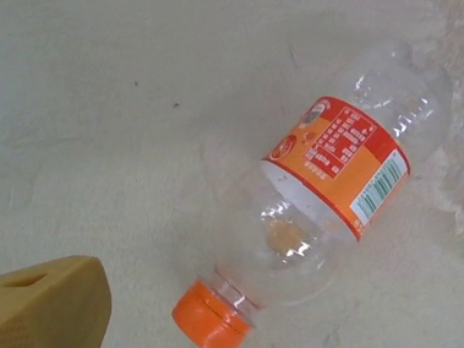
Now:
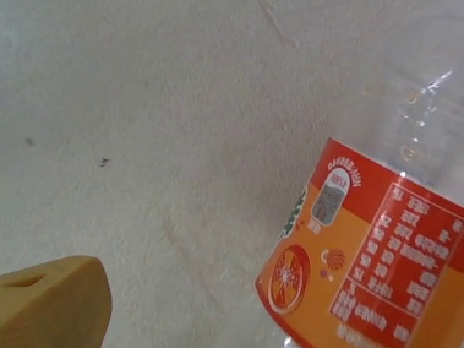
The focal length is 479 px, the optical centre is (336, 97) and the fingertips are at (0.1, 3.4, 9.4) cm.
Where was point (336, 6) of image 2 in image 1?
[330, 57]
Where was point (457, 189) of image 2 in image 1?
[375, 114]
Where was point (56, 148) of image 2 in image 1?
[150, 91]
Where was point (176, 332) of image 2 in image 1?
[188, 214]
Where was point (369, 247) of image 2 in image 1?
[328, 131]
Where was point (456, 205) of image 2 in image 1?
[372, 119]
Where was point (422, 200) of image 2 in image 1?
[358, 114]
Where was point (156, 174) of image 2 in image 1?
[204, 119]
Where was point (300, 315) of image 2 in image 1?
[287, 158]
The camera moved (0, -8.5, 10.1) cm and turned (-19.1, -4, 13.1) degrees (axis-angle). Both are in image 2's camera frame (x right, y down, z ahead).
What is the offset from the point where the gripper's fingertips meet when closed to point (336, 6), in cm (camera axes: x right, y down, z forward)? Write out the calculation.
Same point in image 1: (330, 57)
Lens distortion: small
Without the rotation = (330, 57) rotated by (19.1, 4, -13.1) degrees = (335, -115)
Parallax in y = -115 − 6 = -121 px
Pixels from centre = -115 − 97 = -212 px
Depth = (focal length × move down − pixels from centre × move ahead) ÷ parallax = (479 × (-8.5) − (-212) × 10.1) ÷ (-121) = (-4071.5 − (-2141.2)) ÷ (-121) = -1930.3 ÷ (-121) = 16.0 cm
Right of the camera = (x − centre x) × depth ÷ focal length = (336 − 336) × 16.0 ÷ 479 = 0.0 cm
Down from the camera = (y − centre y) × depth ÷ focal length = (6 − 97) × 16.0 ÷ 479 = -3.0 cm
From the fingertips = (right, down, depth) − fingertips = (0.0, -3.0, 16.0) − (0.1, 3.4, 9.4) = (-0.1, -6.4, 6.6) cm
Between the fingers? no
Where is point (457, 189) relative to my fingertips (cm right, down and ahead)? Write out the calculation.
Same point in image 1: (375, 114)
Lens distortion: small
Without the rotation = (375, 114) rotated by (19.1, 4, -13.1) degrees = (396, -63)
Parallax in y = -63 − 189 = -252 px
Pixels from centre = -63 − 97 = -160 px
Depth = (focal length × move down − pixels from centre × move ahead) ÷ parallax = (479 × (-8.5) − (-160) × 10.1) ÷ (-252) = (-4071.5 − (-1616)) ÷ (-252) = -2455.5 ÷ (-252) = 9.7 cm
Right of the camera = (x − centre x) × depth ÷ focal length = (457 − 336) × 9.7 ÷ 479 = 2.5 cm
Down from the camera = (y − centre y) × depth ÷ focal length = (189 − 97) × 9.7 ÷ 479 = 1.9 cm
From the fingertips = (right, down, depth) − fingertips = (2.5, 1.9, 9.7) − (0.1, 3.4, 9.4) = (2.4, -1.5, 0.3) cm
Between the fingers? maybe
